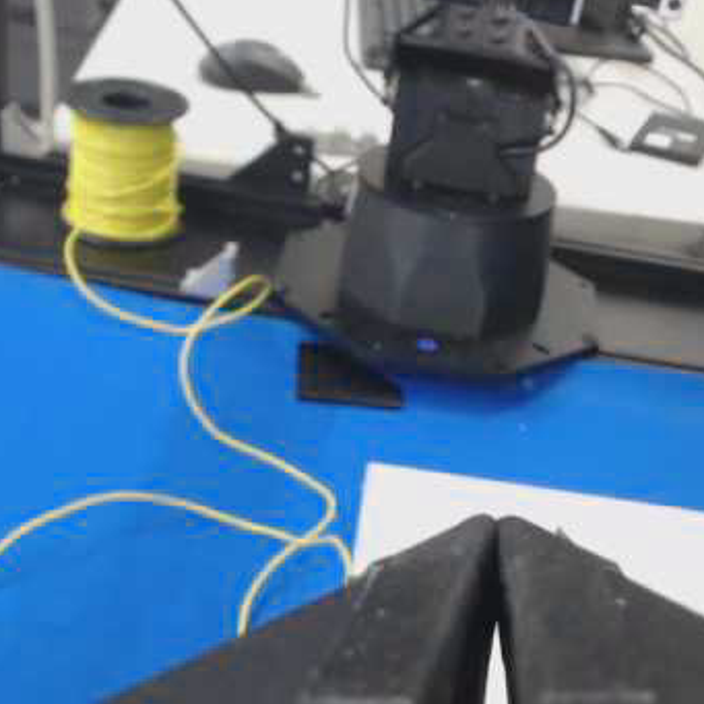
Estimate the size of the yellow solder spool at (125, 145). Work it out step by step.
True size ~ 10.6 cm
Endpoints: (120, 245), (129, 80)
Size in the image = sqrt((129 - 120)**2 + (245 - 80)**2) = 165 px
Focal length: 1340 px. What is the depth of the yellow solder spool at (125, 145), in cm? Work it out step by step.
Depth = focal length * true size / size in the image = 1340 * 10.6 / 165 = 86.1 cm
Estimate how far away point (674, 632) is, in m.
0.098
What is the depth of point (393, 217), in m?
0.730
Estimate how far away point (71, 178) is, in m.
0.852
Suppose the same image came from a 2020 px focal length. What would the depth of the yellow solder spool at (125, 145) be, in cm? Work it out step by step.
Depth = focal length * true size / size in the image = 2020 * 10.6 / 165 = 129.8 cm
